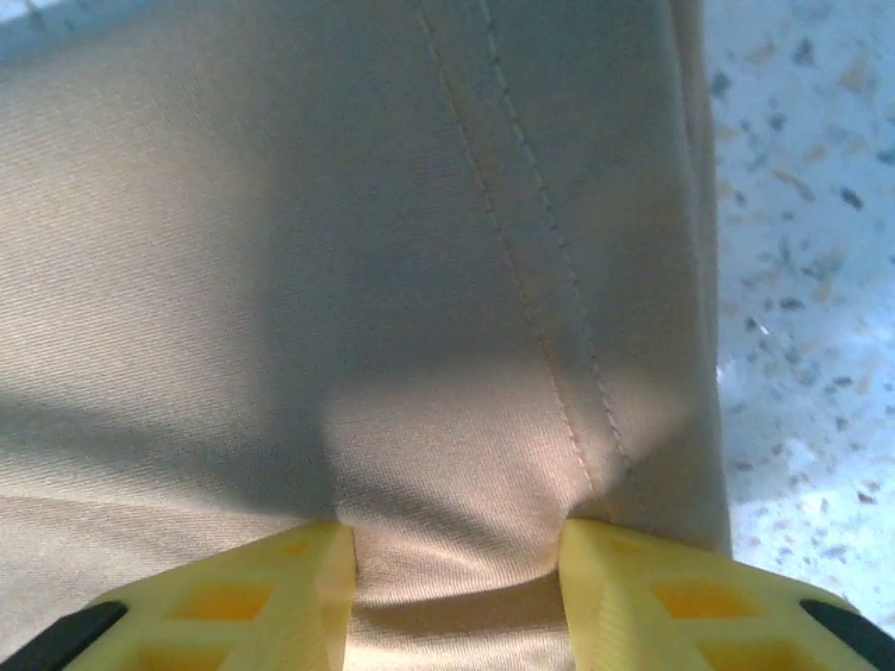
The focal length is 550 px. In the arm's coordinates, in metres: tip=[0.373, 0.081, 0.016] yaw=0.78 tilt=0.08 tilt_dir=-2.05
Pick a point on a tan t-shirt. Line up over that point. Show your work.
Tan t-shirt: pixel (351, 252)
Where the gripper would land: (457, 544)
Gap right in the image ~ -0.013 m
Gap up in the image ~ 0.052 m
Image right, in the arm's axes = (cos(yaw), sin(yaw)) = (cos(0.78), sin(0.78)) = (0.711, 0.703)
Image up, in the arm's axes = (-sin(yaw), cos(yaw)) = (-0.703, 0.711)
Move = gap right * image right + gap up * image up = -0.013 * (0.711, 0.703) + 0.052 * (-0.703, 0.711) = (-0.046, 0.028) m
Goal = tip + move = (0.373, 0.081) + (-0.046, 0.028) = (0.327, 0.109) m
Distance to move = sqrt((-0.046)**2 + 0.028**2) = 0.054 m
Lined up to begin with (within 0.02 m)? 0.054 >= 0.02, so no
